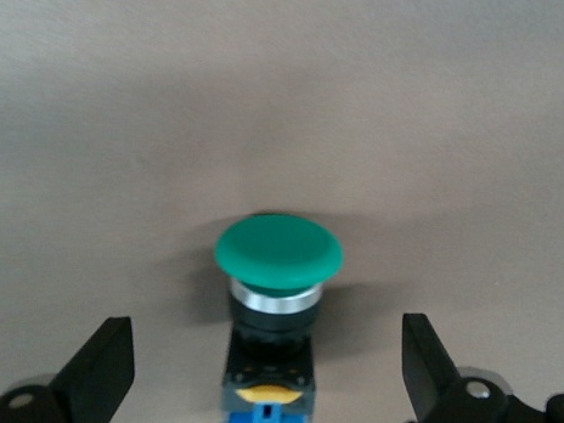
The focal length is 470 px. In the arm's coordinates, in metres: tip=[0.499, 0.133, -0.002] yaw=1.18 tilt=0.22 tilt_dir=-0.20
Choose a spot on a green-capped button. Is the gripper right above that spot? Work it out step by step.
Green-capped button: pixel (277, 271)
Spot straight below the gripper: (269, 326)
Offset right in the picture: about 0.004 m
Offset up in the picture: about 0.035 m
Picture right, in the arm's axes = (cos(yaw), sin(yaw)) = (cos(1.18), sin(1.18)) = (0.381, 0.925)
Picture up, in the arm's axes = (-sin(yaw), cos(yaw)) = (-0.925, 0.381)
Move = offset right * picture right + offset up * picture up = 0.004 * (0.381, 0.925) + 0.035 * (-0.925, 0.381) = (-0.031, 0.017) m
Target = tip + move = (0.499, 0.133) + (-0.031, 0.017) = (0.468, 0.150) m
Length of the move = sqrt((-0.031)^2 + 0.017^2) = 0.035 m
Lined up (within 0.02 m)? 0.035 >= 0.02, so no
